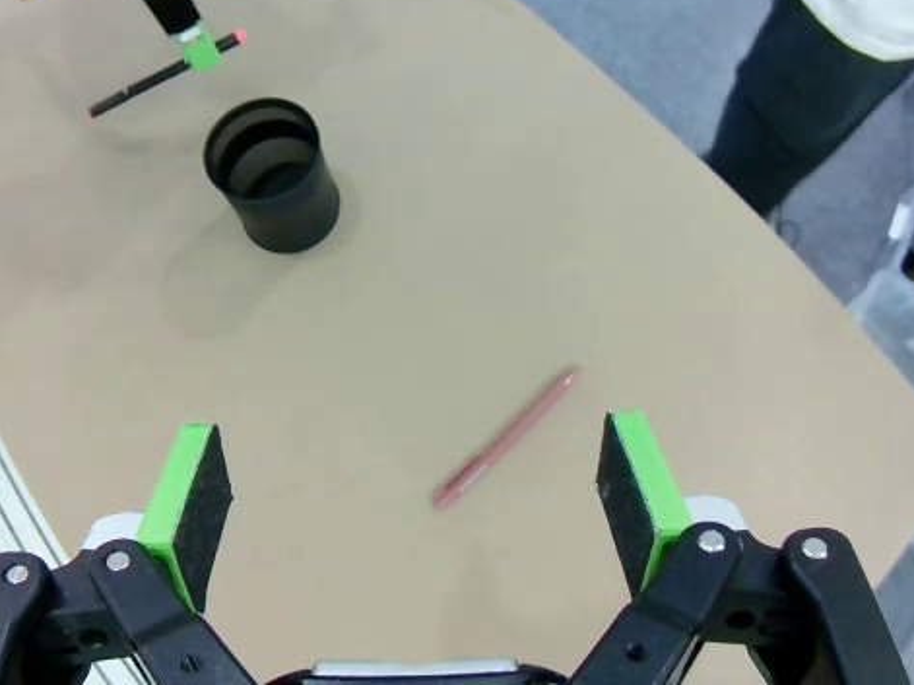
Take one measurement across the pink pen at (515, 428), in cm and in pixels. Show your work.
Real span ~ 14.0 cm
Edge pixels: (435, 505), (577, 370)
Span in the image = sqrt((577 - 435)**2 + (505 - 370)**2) = 196 px
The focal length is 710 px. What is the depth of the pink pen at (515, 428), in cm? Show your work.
Depth = focal length * real span / span in the image = 710 * 14.0 / 196 = 50.7 cm
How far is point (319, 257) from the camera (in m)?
0.547
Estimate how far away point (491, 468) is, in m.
0.479
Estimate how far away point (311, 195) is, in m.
0.490
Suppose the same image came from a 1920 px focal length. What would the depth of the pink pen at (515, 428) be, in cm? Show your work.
Depth = focal length * real span / span in the image = 1920 * 14.0 / 196 = 137.1 cm
